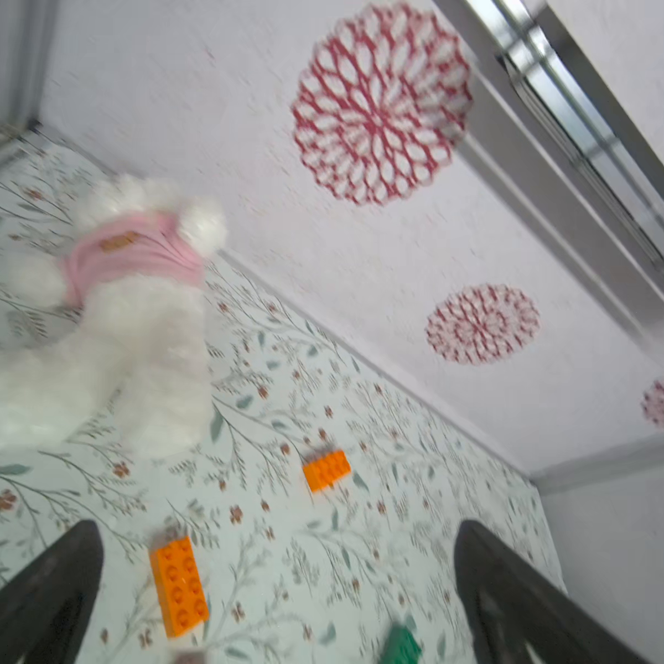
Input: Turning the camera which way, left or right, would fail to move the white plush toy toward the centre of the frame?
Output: right
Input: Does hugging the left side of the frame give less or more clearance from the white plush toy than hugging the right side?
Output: less
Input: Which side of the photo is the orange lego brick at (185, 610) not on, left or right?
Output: right
